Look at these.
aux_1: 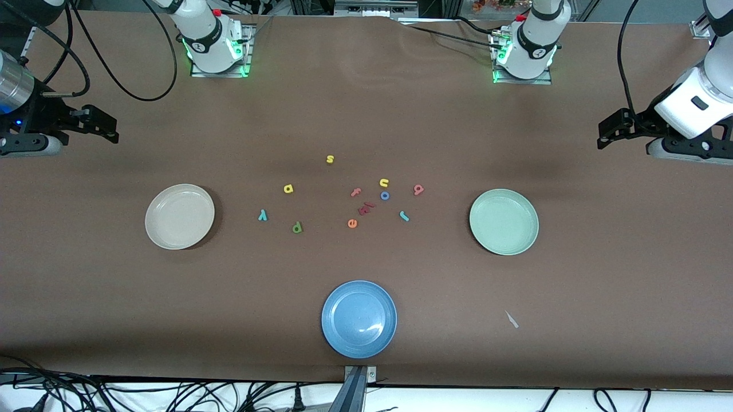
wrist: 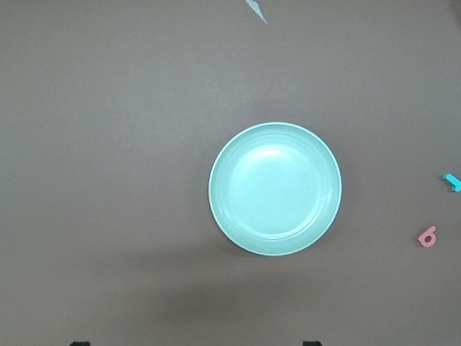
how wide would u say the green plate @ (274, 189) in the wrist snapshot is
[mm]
197 millimetres
